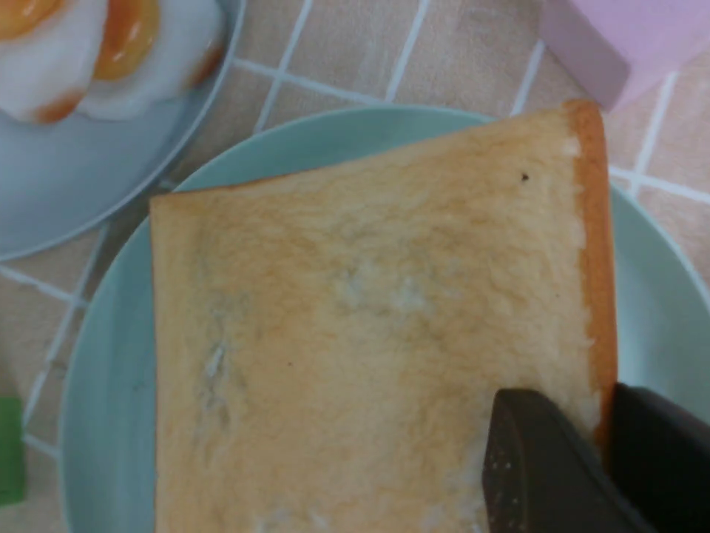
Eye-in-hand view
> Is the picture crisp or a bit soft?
A bit soft and blurry
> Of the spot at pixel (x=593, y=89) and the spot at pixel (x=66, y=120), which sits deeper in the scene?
spot at pixel (x=66, y=120)
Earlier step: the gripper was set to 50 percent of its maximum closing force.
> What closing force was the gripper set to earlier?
The gripper was set to 50 percent of its maximum closing force.
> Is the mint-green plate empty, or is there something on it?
Something is on it
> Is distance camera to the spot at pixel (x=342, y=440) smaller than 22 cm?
Yep.
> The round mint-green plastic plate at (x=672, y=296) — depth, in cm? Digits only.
18.3
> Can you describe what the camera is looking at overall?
A slice of toasted bread sits over a round mint-green plate, with dark gripper fingers at its lower right edge. A blue-grey plate with fried eggs is at the upper left, and a pink block-like object is at the upper right. Everything rests on a beige surface with a pattern of white lines.
